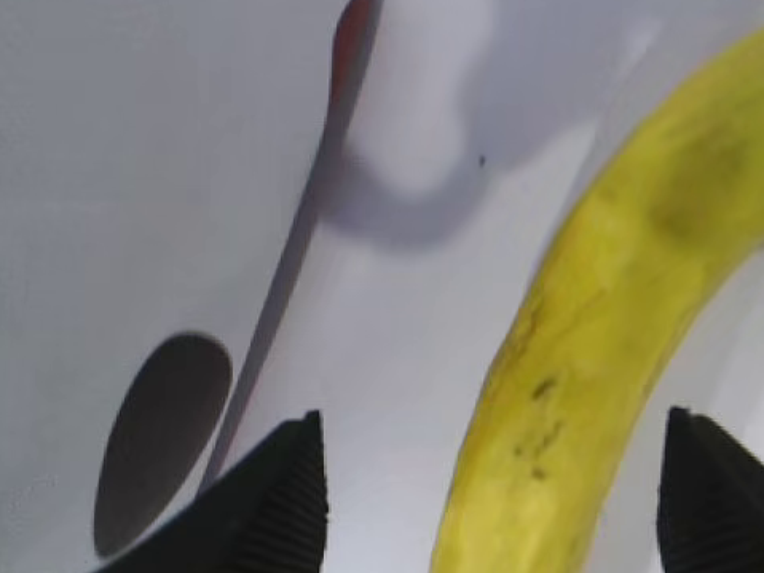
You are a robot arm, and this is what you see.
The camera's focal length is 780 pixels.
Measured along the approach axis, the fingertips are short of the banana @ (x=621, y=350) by 2.8 cm.
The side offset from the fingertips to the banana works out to 2.5 cm to the right.
